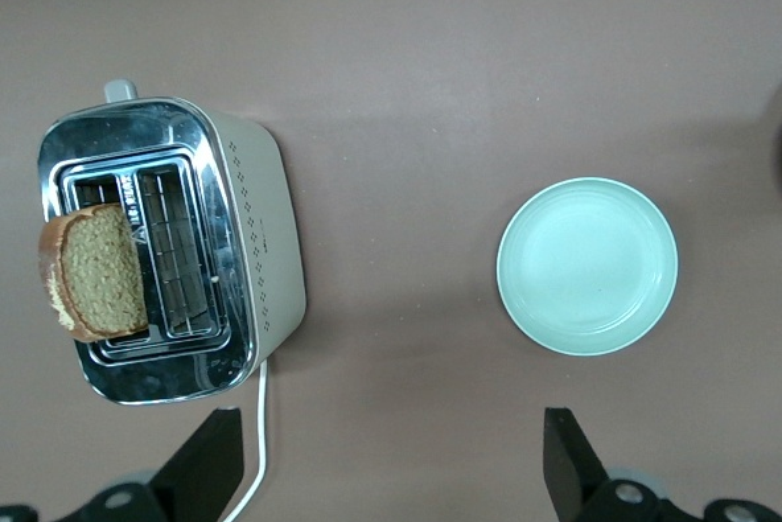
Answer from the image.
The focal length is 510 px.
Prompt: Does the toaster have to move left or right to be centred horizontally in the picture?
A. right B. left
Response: A

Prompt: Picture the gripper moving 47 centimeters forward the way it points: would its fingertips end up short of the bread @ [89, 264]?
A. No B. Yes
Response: A

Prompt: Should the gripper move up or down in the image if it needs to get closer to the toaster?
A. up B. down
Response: A

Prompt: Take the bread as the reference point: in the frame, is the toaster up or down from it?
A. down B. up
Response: B

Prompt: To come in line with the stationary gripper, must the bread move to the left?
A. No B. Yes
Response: A

